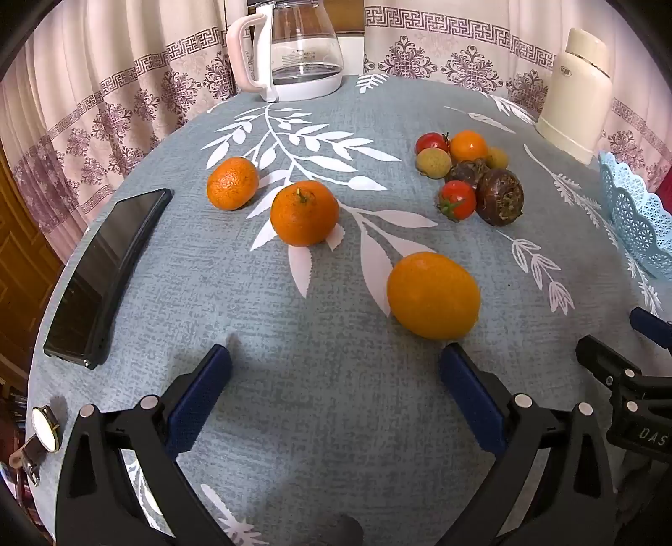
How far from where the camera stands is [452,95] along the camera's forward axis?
33.5cm

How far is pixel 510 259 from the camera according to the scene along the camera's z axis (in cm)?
13.7

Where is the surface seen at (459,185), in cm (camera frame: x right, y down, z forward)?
(8.3, -5.9, 14.9)

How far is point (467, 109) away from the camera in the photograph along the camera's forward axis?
0.961ft

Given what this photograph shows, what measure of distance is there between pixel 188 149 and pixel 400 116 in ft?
0.830

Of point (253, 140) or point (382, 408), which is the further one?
point (253, 140)

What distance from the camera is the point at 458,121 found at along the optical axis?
261 mm

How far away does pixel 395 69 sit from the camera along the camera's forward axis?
413mm

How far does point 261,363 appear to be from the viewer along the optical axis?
0.355ft

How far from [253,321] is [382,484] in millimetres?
95

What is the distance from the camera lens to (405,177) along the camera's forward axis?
7.42 inches

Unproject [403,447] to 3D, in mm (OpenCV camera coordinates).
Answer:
(28, 69, 84)

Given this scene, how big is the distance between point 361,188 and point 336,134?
97 millimetres

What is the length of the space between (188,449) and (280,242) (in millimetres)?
121

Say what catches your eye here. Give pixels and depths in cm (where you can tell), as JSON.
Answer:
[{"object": "smooth orange fruit", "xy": [434, 295], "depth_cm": 9.5}, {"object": "black phone", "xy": [103, 277]}, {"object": "cream jug", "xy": [578, 93]}, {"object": "glass kettle", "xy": [300, 51]}, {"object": "wristwatch", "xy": [44, 429]}]

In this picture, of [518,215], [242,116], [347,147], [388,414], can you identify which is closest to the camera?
[388,414]

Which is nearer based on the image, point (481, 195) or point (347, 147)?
point (481, 195)

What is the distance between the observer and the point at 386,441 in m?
0.086
